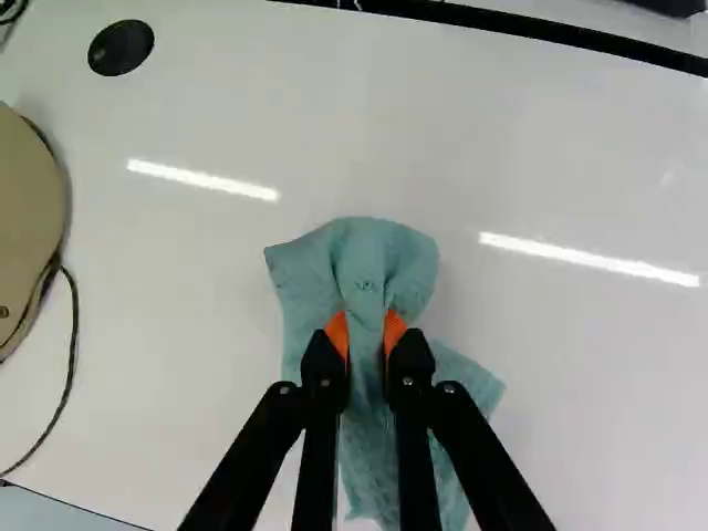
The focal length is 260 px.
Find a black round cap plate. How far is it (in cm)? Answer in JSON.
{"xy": [122, 47], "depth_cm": 31.8}
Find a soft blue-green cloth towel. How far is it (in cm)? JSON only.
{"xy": [362, 266], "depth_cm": 14.7}
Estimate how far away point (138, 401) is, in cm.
25.1
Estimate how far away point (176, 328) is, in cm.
26.3
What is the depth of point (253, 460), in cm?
9.3
